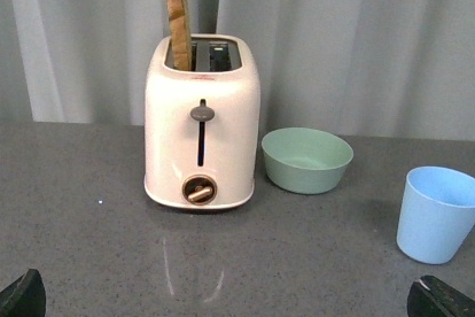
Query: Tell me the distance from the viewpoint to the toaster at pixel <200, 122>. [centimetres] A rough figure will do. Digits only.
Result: 47
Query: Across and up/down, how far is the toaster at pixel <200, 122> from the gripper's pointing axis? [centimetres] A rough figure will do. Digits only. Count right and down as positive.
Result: [1, 10]
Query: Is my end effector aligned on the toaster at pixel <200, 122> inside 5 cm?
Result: no
